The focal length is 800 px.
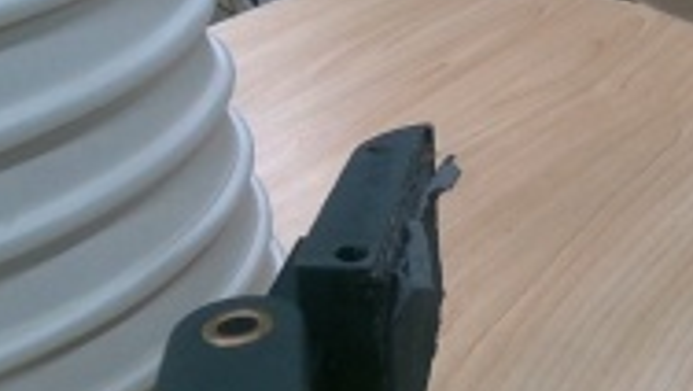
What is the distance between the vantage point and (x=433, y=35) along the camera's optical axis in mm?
508

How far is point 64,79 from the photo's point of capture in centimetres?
10.3

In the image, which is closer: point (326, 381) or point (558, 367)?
point (326, 381)

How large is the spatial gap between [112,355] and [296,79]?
37.6 cm

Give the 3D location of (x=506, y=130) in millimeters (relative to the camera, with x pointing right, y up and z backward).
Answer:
(82, 33, -399)

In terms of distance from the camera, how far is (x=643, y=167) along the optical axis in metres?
0.35

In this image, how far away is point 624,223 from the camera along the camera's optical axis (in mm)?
322

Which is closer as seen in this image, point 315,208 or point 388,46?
point 315,208

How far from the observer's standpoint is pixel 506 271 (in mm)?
313

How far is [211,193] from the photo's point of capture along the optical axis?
5.01 inches

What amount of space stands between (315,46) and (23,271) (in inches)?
16.77

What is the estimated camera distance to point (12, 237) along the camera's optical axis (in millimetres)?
104

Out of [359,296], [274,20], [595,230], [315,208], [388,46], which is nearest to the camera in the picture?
[359,296]

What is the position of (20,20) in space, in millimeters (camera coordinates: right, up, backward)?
(-36, 20, -98)

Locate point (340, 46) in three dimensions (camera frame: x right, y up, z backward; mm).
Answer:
(-2, 95, -515)

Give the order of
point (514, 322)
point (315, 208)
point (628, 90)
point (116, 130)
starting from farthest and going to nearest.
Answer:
1. point (628, 90)
2. point (315, 208)
3. point (514, 322)
4. point (116, 130)

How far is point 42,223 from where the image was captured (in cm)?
10.6

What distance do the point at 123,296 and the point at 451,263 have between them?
0.22 meters

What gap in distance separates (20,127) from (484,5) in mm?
468

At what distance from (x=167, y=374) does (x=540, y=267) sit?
0.848 ft

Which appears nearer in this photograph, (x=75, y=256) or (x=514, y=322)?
(x=75, y=256)

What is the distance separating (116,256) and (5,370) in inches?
0.72

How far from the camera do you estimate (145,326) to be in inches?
4.76
